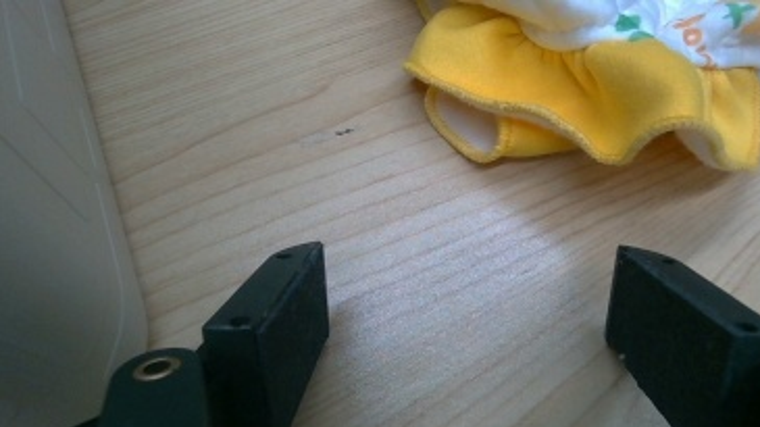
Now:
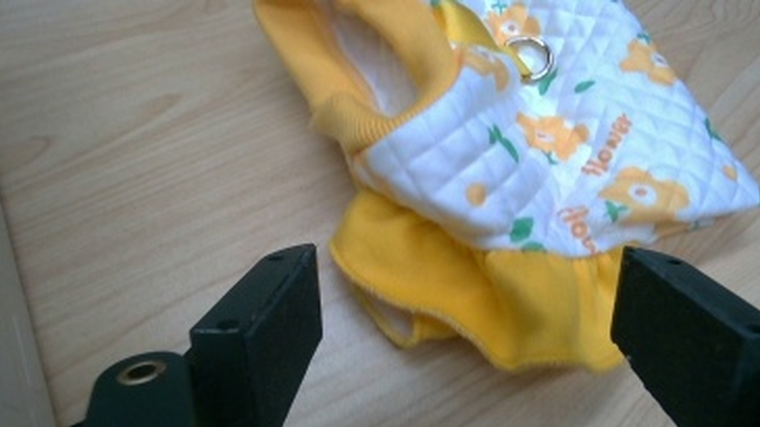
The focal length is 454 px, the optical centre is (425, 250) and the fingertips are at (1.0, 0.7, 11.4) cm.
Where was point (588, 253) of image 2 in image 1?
[703, 62]
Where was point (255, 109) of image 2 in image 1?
out of view
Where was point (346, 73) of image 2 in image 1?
out of view
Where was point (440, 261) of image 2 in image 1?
[531, 67]
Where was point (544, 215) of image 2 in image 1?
[652, 19]
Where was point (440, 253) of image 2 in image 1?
[530, 62]
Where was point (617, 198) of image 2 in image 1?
[740, 0]
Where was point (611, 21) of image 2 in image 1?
out of view
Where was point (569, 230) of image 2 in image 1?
[680, 36]
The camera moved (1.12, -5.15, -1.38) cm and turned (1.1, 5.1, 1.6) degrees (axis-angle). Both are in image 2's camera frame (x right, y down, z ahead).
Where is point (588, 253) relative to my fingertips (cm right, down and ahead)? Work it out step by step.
Same point in image 1: (703, 62)
Lens distortion: small
With the camera's turn undone = (703, 62) rotated by (-1.1, -5.1, -1.6) degrees = (644, 74)
Shift in y = 74 - 253 = -179 px
Pixels from centre = 74 - 250 = -176 px
Depth = (focal length * move down - pixels from centre * move ahead) / shift = (454 * (-5.15) - (-176) * (-1.38)) / (-179) = (-2338.1 - 242.88) / (-179) = -2580.98 / (-179) = 14.4 cm
Right of the camera = (x - centre x) * depth / focal length = (588 - 425) * 14.4 / 454 = 5.2 cm
Down from the camera = (y - centre y) * depth / focal length = (253 - 250) * 14.4 / 454 = 0.1 cm
From the fingertips = (right, down, depth) - fingertips = (5.2, 0.1, 14.4) - (1.0, 0.7, 11.4) = (4.2, -0.6, 3.0) cm
Between the fingers? no
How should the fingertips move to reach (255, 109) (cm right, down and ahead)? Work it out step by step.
Same point in image 1: out of view, so can't triangulate
Estimated depth ≈ 19.4 cm
Right of the camera = (x - centre x) * depth / focal length = (255 - 425) * 19.4 / 454 = -7.3 cm
Down from the camera = (y - centre y) * depth / focal length = (109 - 250) * 19.4 / 454 = -6.0 cm
From the fingertips = (right, down, depth) - fingertips = (-7.3, -6.0, 19.4) - (1.0, 0.7, 11.4) = (-8.3, -6.7, 8.0) cm
Between the fingers? no
